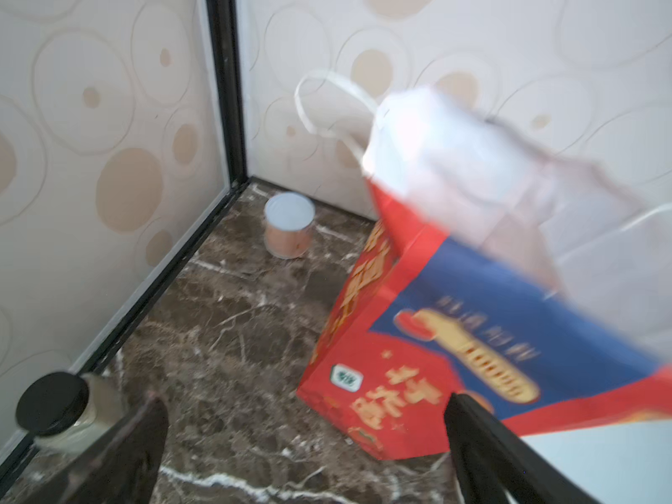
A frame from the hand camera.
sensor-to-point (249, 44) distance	41.0 centimetres
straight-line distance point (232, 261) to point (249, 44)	30.5 centimetres
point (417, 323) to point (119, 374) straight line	33.7 centimetres
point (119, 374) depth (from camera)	29.9 centimetres
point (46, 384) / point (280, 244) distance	28.3 centimetres
